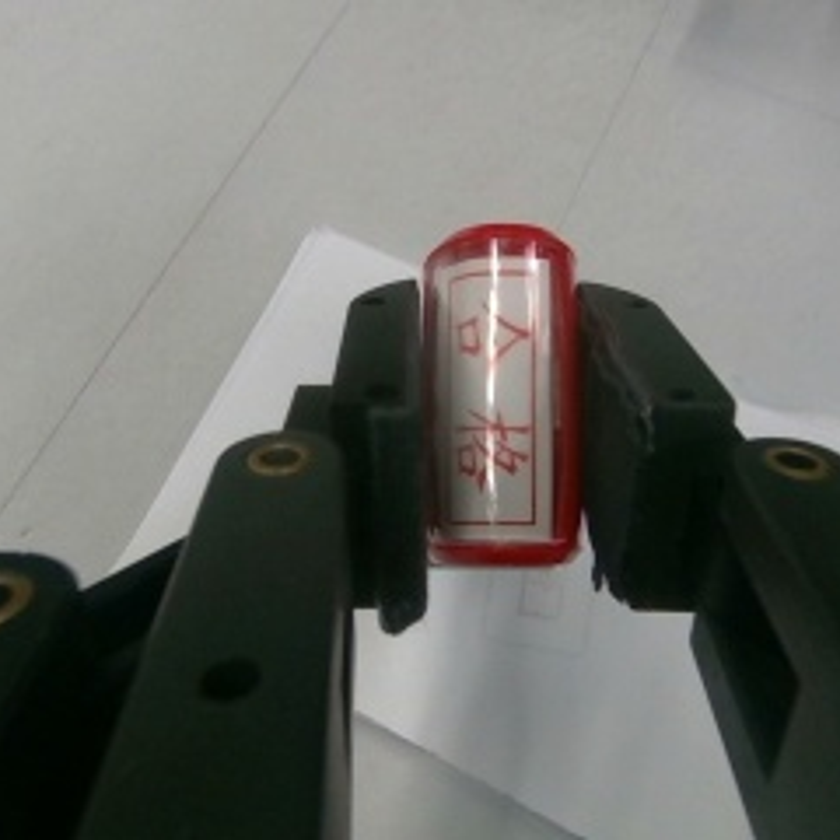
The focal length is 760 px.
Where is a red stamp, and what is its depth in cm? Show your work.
Pixel: (498, 400)
Endpoints: (500, 225), (500, 565)
Size in the image = 565 - 225 = 340 px
Real size ≈ 4.6 cm
Distance from the camera = focal length * real size / size in the image = 760 * 4.6 / 340 = 10.3 cm
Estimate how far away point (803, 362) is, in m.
0.202
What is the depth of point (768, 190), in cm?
22.1
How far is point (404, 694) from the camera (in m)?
0.165
